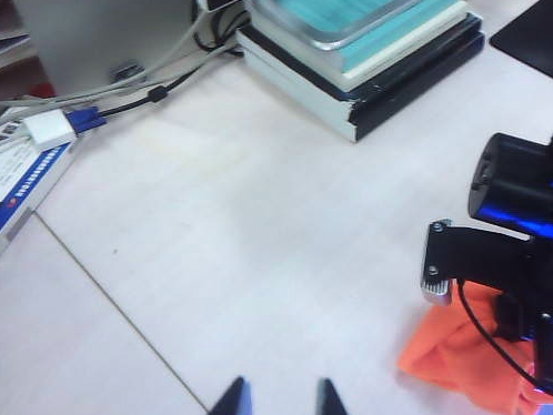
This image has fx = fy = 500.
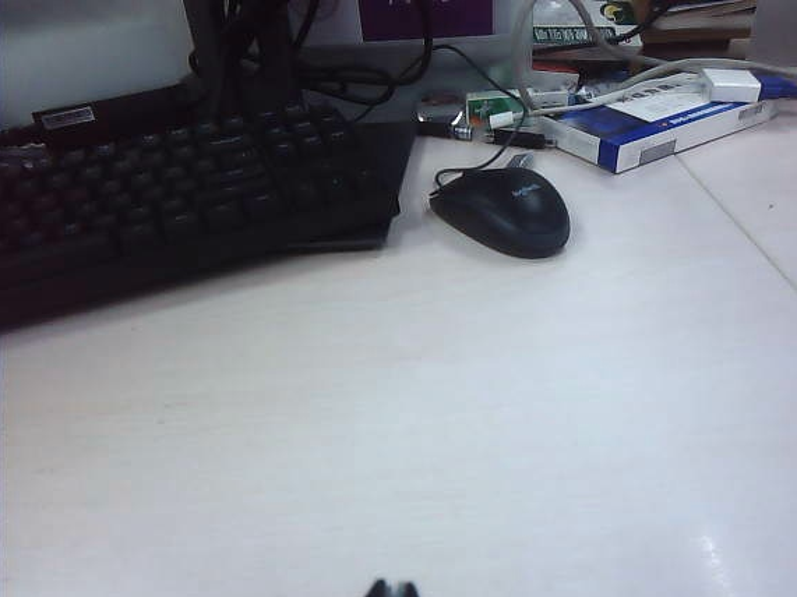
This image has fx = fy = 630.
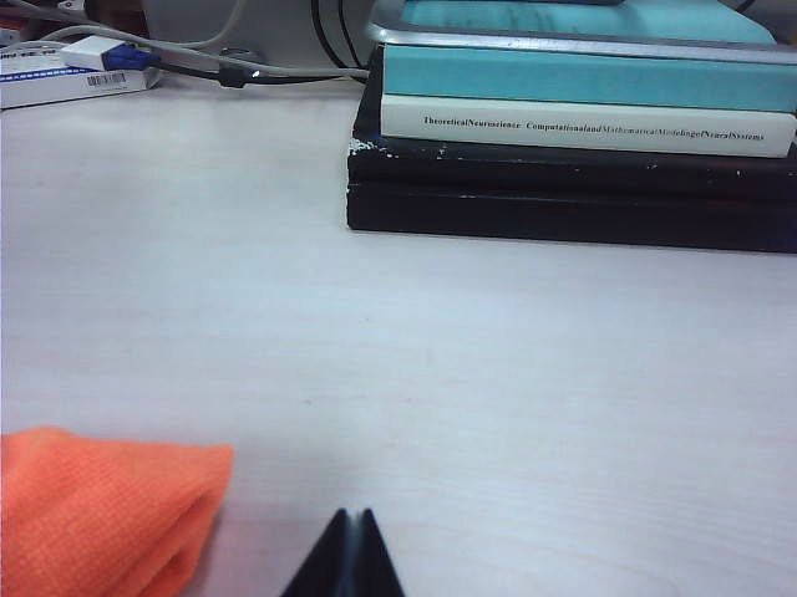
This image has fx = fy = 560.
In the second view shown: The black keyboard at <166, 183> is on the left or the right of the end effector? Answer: Looks like left.
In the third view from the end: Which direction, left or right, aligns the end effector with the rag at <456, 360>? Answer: Pretty sure it's right.
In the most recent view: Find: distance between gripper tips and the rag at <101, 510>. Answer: I'd put it at 0.104 m.
